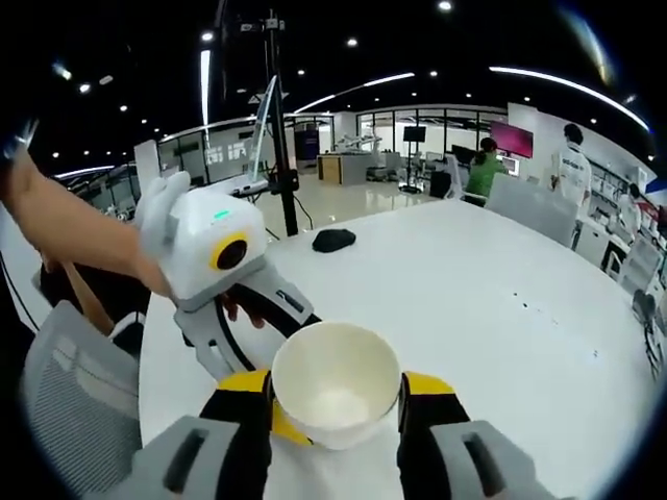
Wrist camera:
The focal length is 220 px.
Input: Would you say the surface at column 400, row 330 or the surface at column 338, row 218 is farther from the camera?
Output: The surface at column 338, row 218, it's more distant.
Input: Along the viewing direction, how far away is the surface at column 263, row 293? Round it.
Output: The depth is 0.17 m.
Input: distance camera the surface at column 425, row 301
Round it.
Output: Approximately 0.32 m.
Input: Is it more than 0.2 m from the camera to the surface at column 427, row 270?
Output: yep
